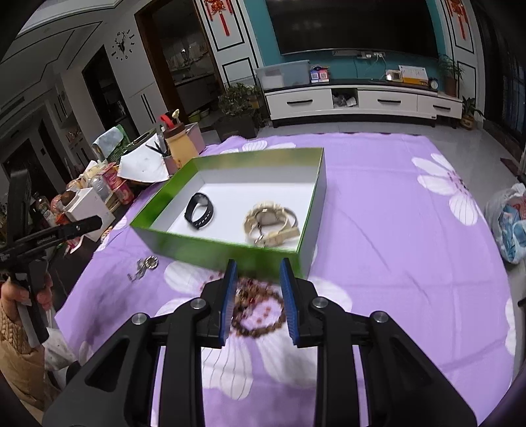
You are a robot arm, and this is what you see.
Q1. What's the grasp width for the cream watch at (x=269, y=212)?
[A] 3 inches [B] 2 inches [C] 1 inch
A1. A

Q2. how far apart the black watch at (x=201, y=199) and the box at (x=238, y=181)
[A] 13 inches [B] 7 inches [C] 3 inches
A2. C

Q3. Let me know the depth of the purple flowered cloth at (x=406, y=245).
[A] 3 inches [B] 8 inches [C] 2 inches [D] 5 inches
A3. B

